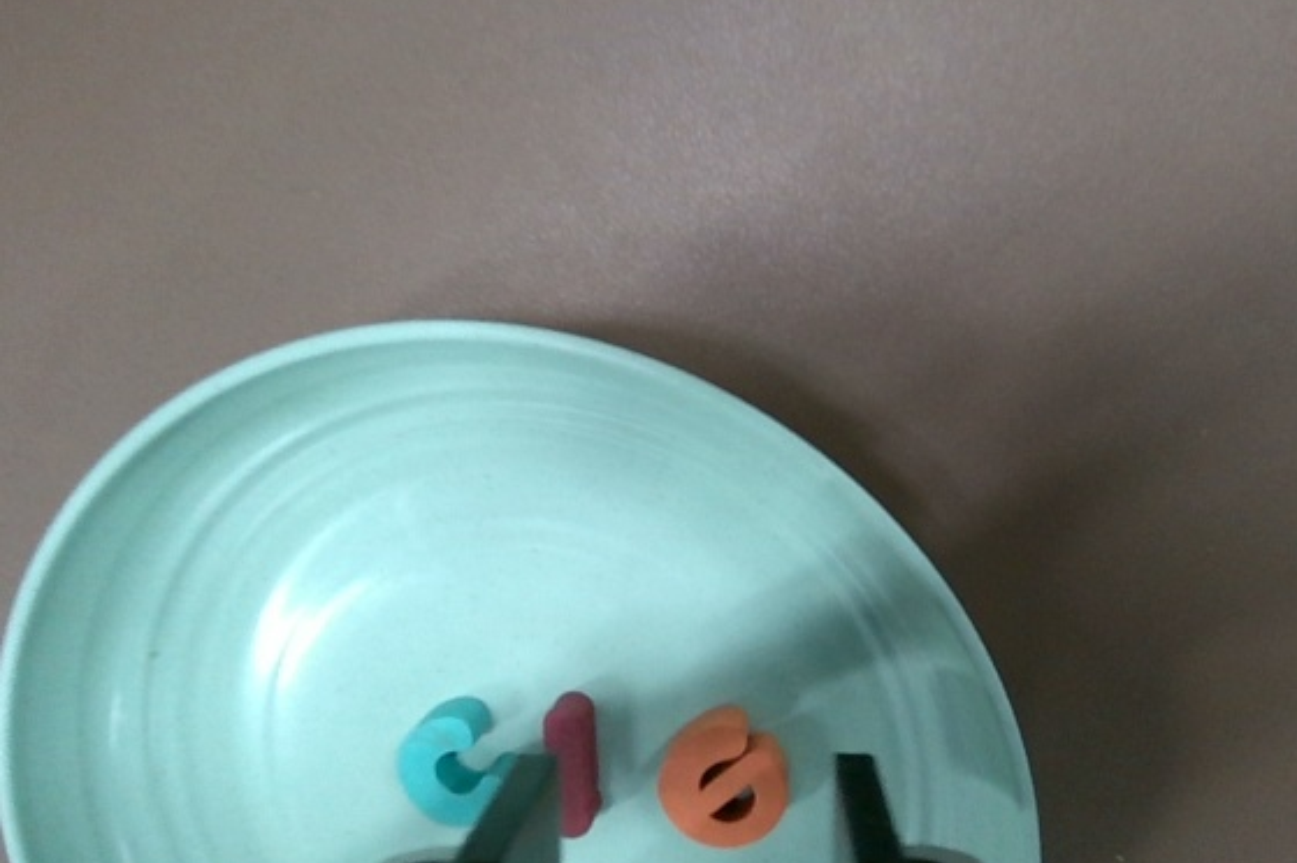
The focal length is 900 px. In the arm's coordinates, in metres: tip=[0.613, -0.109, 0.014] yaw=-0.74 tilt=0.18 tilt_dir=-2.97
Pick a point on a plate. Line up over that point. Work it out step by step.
Plate: pixel (374, 525)
Where the gripper would land: (696, 788)
Gap right in the picture ≈ -0.062 m
Gap up in the picture ≈ 0.047 m
Picture right, in the arm's axes = (cos(yaw), sin(yaw)) = (cos(-0.74), sin(-0.74)) = (0.738, -0.674)
Picture up, in the arm's axes = (-sin(yaw), cos(yaw)) = (0.674, 0.738)
Move = gap right * picture right + gap up * picture up = -0.062 * (0.738, -0.674) + 0.047 * (0.674, 0.738) = (-0.014, 0.076) m
New position = tip + move = (0.613, -0.109) + (-0.014, 0.076) = (0.599, -0.033) m
Length of the move = sqrt((-0.014)^2 + 0.076^2) = 0.077 m
Lined up before moving (within 0.02 m)? 0.077 >= 0.02, so no
